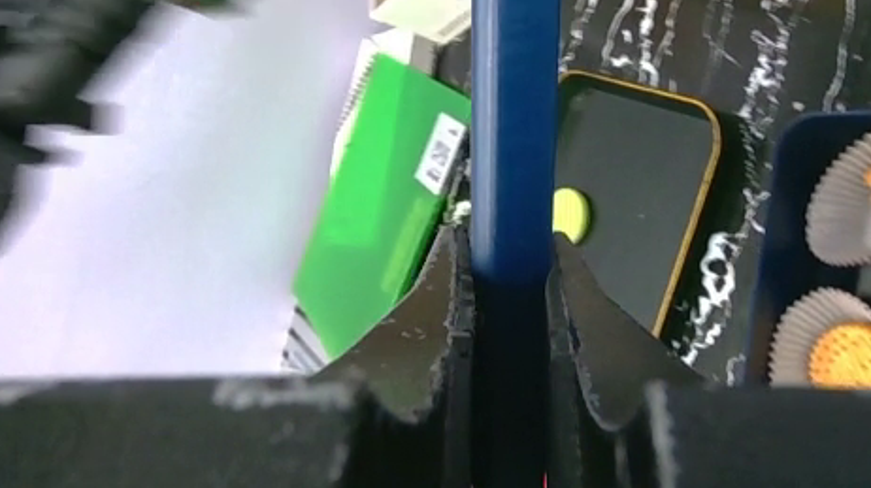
(1) In the camera image, if the gripper moves a little to the right, is it moving toward or away from the orange cookie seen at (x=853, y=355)?
Solution: Toward.
(2) Rotate the picture 90 degrees clockwise: which edge, bottom or top, is the tray seen at (x=640, y=147) now closer to?
Solution: Bottom.
(3) If the camera pans left, does the tray seen at (x=640, y=147) leave the frame later or earlier than whatever is at the centre right now?
Solution: Earlier.
